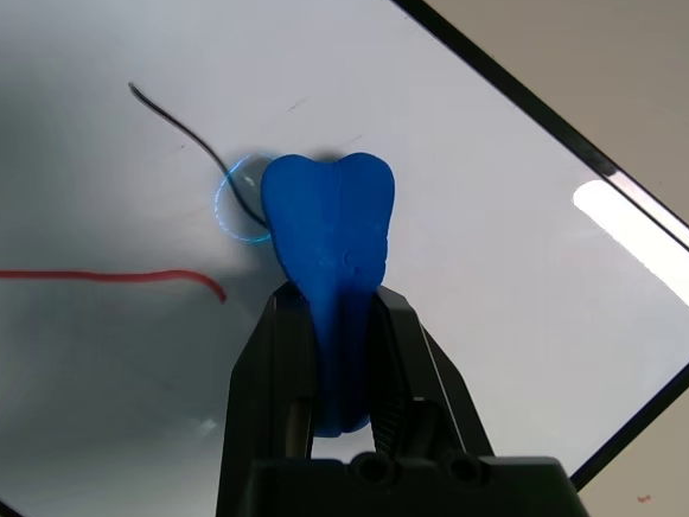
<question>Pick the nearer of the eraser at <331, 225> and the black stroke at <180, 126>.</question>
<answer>eraser</answer>
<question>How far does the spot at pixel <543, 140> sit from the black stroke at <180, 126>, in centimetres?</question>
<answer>11.5</answer>
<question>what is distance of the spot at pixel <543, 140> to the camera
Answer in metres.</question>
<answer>0.152</answer>
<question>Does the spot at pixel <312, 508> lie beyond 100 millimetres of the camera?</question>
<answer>no</answer>
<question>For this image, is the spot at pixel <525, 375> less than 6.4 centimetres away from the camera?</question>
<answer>no</answer>
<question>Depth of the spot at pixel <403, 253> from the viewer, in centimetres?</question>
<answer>15.2</answer>
